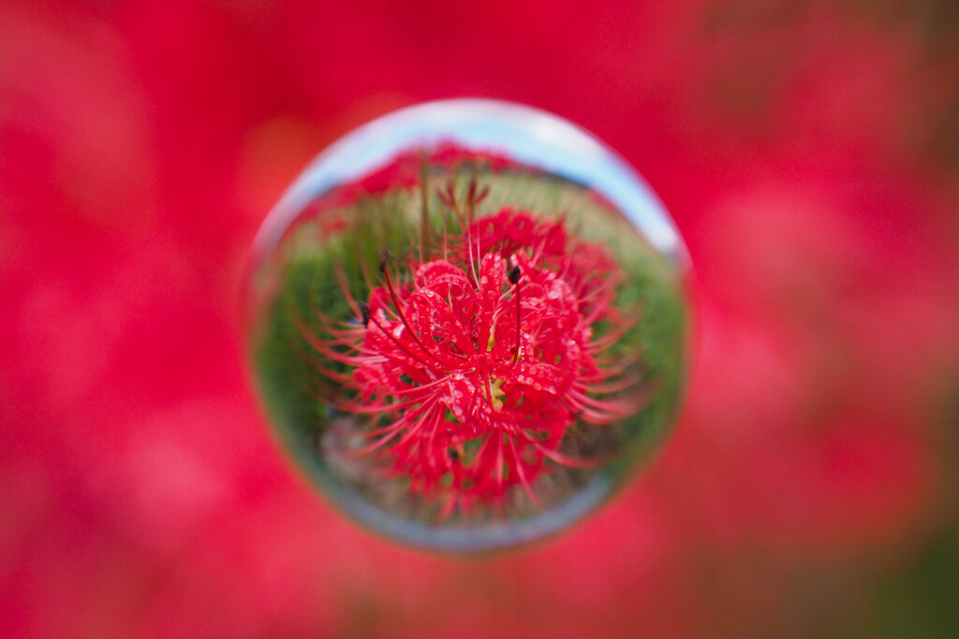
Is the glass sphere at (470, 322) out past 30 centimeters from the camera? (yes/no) no
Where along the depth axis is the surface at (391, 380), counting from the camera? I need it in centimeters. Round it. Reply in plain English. I'd say 18 centimeters.
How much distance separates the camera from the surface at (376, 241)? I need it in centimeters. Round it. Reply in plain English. I'd estimate 18 centimeters.
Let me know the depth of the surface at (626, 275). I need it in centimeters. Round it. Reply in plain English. Its depth is about 19 centimeters.
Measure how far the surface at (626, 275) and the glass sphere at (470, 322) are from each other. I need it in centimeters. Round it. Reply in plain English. The distance is about 3 centimeters.
